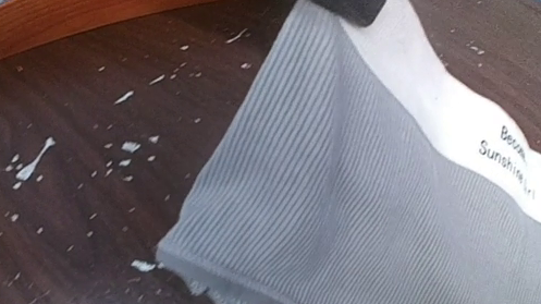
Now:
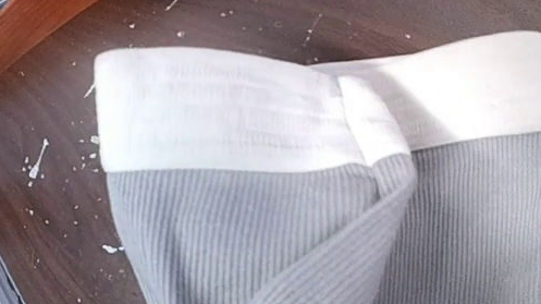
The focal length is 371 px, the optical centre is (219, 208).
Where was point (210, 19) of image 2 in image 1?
hidden
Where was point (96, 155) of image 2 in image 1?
[130, 162]
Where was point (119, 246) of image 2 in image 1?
[158, 263]
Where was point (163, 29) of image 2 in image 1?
[224, 58]
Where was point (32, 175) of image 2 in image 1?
[21, 177]
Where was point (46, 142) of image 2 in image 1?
[50, 141]
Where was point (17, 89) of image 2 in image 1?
[11, 84]
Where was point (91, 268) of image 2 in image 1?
[111, 288]
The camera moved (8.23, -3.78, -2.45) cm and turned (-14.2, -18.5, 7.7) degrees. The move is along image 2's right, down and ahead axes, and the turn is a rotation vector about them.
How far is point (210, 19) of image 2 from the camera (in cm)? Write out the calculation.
Match in image 1: hidden, so can't triangulate
Estimated depth ≈ 17.9 cm
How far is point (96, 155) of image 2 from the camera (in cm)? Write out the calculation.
Match in image 1: (130, 162)
Lens distortion: too large to triangulate
Estimated depth ≈ 21.3 cm
